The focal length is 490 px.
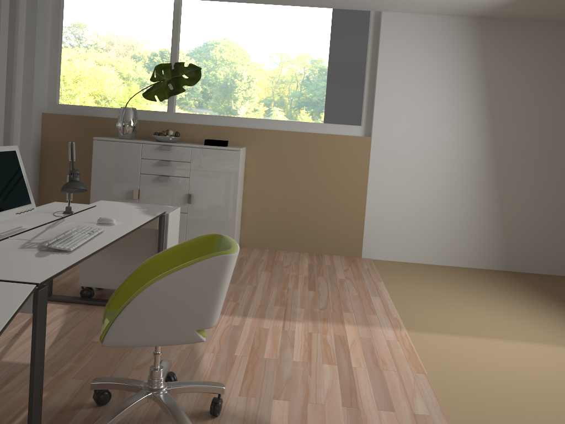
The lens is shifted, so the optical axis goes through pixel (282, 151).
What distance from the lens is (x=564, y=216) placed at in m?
5.10

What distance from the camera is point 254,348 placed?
2932mm

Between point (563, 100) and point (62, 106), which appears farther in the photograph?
point (62, 106)

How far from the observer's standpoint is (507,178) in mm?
5111

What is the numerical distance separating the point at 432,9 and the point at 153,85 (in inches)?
117

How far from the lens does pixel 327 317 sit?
350 centimetres

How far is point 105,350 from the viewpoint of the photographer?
277cm

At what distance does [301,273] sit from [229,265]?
2602mm

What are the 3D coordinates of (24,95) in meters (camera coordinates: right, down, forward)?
(-2.75, -0.60, 5.16)

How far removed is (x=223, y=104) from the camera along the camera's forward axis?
5.35 m

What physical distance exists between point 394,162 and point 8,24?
4.14 metres

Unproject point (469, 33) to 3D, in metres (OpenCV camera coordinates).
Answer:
(1.95, -1.23, 5.06)

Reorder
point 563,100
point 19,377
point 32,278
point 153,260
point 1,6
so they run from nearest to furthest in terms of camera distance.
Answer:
point 32,278 < point 153,260 < point 19,377 < point 1,6 < point 563,100

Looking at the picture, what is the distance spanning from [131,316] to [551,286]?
4.29 metres

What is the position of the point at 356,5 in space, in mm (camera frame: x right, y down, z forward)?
(756, -1487, 4945)

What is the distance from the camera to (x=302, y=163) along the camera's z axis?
5224 millimetres

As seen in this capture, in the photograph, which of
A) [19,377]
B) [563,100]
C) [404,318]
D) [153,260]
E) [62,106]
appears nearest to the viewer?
[153,260]

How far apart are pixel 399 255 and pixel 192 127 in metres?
2.62

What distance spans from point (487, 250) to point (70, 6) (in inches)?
207

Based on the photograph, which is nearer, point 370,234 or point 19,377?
point 19,377

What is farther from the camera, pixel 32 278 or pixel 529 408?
pixel 529 408

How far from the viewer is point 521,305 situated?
161 inches

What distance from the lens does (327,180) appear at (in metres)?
5.22
